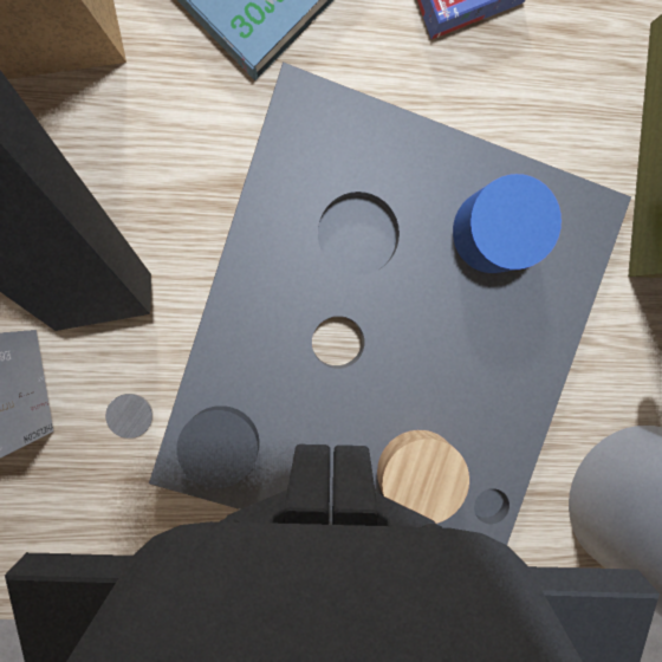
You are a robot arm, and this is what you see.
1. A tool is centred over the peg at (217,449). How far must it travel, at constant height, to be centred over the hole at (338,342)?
roughly 0.077 m
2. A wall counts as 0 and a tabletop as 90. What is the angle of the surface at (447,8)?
roughly 90 deg
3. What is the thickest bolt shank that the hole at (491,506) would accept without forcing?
roughly 0.019 m
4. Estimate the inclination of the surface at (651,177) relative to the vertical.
roughly 0 deg
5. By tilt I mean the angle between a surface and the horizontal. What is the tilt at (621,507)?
roughly 90 deg
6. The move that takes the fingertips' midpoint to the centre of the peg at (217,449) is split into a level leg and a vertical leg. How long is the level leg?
roughly 0.053 m
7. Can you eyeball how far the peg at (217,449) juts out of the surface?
roughly 0.008 m
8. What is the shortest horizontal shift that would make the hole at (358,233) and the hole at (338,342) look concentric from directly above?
roughly 0.055 m
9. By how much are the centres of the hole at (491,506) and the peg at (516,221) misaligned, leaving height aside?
roughly 0.143 m
